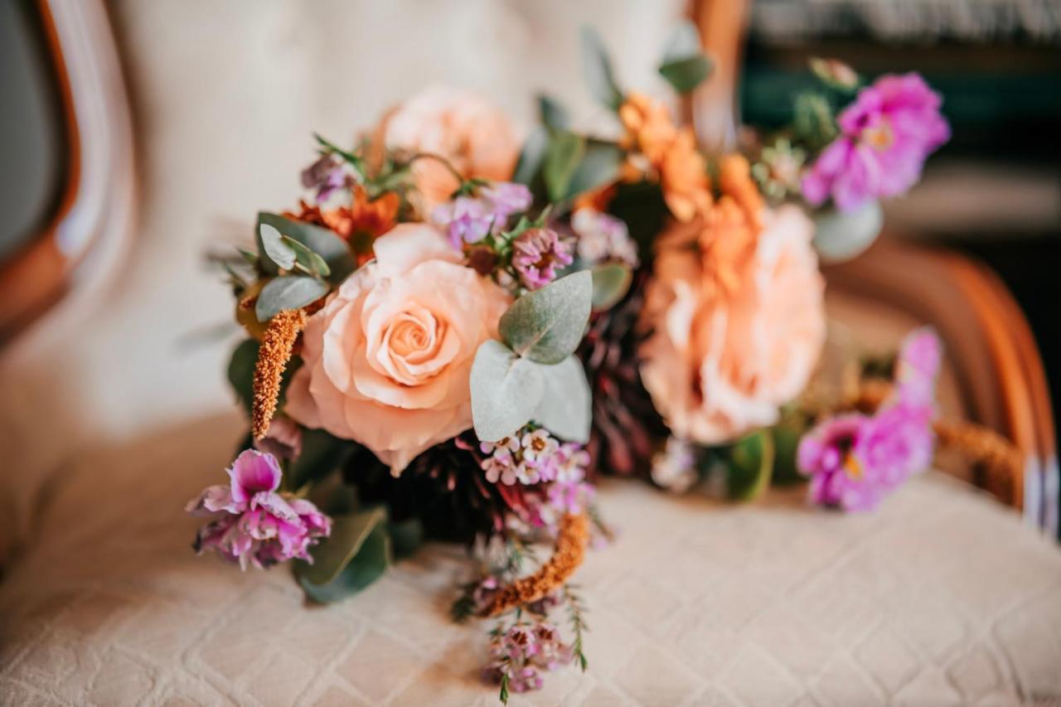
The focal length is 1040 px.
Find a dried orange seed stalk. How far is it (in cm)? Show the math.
Position in the image: (273, 366)
Edges: (254, 438), (288, 309)
Span in the image = √((288 − 254)² + (438 − 309)²) = 133 px
Real span ≈ 4.4 cm
Distance from the camera = focal length × real span / span in the image = 1040 × 4.4 / 133 = 34.4 cm
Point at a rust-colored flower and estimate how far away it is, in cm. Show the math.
Position in the image: (666, 156)
Edges: (628, 97), (701, 215)
Span in the image = √((701 − 628)² + (215 − 97)²) = 139 px
Real span ≈ 5.9 cm
Distance from the camera = focal length × real span / span in the image = 1040 × 5.9 / 139 = 44.1 cm
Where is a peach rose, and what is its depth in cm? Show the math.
Position in the image: (397, 348)
Edges: (348, 438), (452, 249)
Span in the image = √((452 − 348)² + (438 − 249)²) = 216 px
Real span ≈ 7.5 cm
Distance from the camera = focal length × real span / span in the image = 1040 × 7.5 / 216 = 36.1 cm
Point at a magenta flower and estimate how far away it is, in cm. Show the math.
Position in the image: (876, 438)
Edges: (821, 503), (940, 346)
Span in the image = √((940 − 821)² + (503 − 346)²) = 197 px
Real span ≈ 8.8 cm
Distance from the camera = focal length × real span / span in the image = 1040 × 8.8 / 197 = 46.5 cm
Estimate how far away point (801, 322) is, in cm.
46.4
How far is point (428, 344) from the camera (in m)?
0.361
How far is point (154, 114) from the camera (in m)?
0.567
